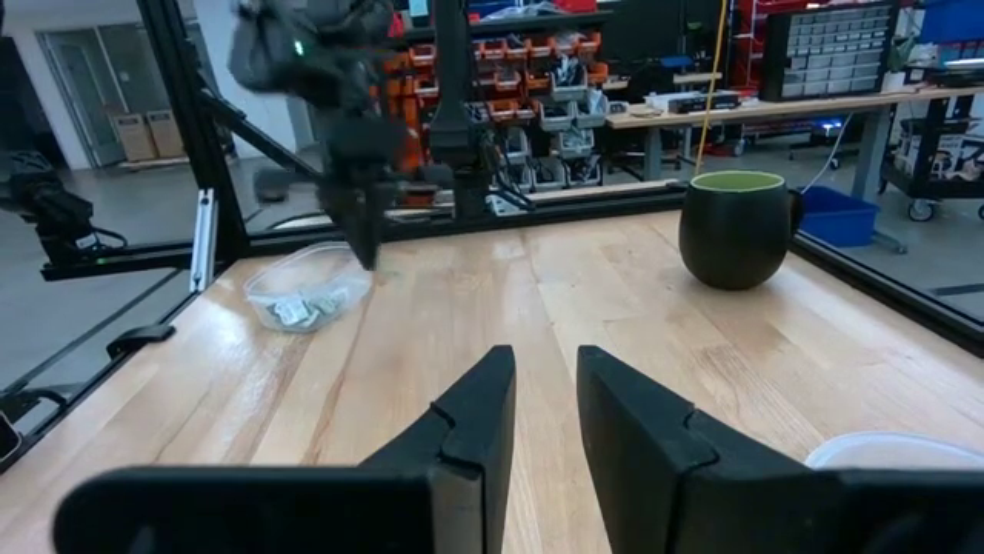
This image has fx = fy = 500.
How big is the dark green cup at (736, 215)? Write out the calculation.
Real size ~ 12.3 cm
Opposite edges: (736, 171), (736, 290)
Size in pixels = 290 - 171 = 119 px
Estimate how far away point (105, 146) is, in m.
5.175
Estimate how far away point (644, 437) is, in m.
0.068
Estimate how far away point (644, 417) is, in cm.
7.2
